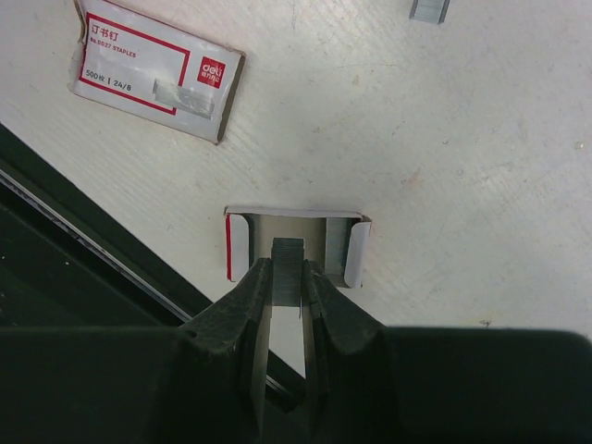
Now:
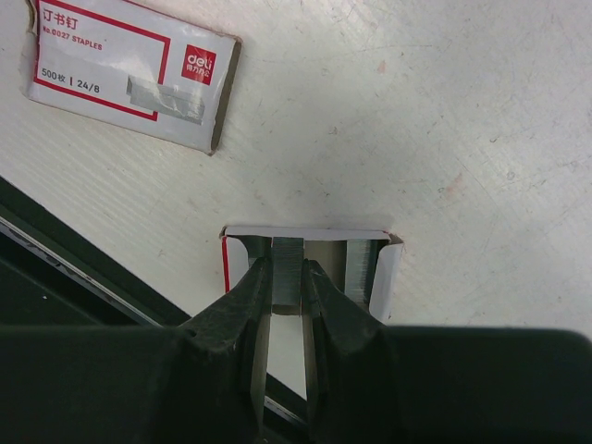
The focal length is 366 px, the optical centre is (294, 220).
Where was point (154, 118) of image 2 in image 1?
[173, 113]
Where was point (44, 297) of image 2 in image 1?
[67, 263]
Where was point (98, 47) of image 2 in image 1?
[133, 55]
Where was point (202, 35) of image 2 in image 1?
[215, 50]
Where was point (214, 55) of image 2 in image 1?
[223, 65]
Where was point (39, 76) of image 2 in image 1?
[83, 76]
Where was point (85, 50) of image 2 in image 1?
[122, 57]
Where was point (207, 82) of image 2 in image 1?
[217, 86]
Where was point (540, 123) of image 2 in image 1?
[482, 130]
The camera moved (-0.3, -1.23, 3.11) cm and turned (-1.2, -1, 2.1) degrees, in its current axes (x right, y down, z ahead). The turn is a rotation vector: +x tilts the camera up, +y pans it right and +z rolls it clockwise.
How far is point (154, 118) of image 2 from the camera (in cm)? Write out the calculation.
Match in image 1: (173, 113)
Lens distortion: small
With the camera's turn undone = (173, 113) rotated by (1.2, 1, -2.1) degrees = (175, 110)
Shift in x = 175 - 154 = 21 px
Pixels from centre = 175 - 294 = -119 px
Depth = (focal length * move right - pixels from centre * move ahead) / shift = (366 * (-0.3) - (-119) * 3.11) / 21 = (-109.8 - (-370.09)) / 21 = 260.29 / 21 = 12.4 cm
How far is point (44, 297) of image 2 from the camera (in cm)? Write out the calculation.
Match in image 1: (67, 263)
Lens distortion: small
With the camera's turn undone = (67, 263) rotated by (1.2, 1, -2.1) degrees = (78, 263)
Shift in x = 78 - 44 = 34 px
Pixels from centre = 78 - 294 = -216 px
Depth = (focal length * move right - pixels from centre * move ahead) / shift = (366 * (-0.3) - (-216) * 3.11) / 34 = (-109.8 - (-671.76)) / 34 = 561.96 / 34 = 16.5 cm
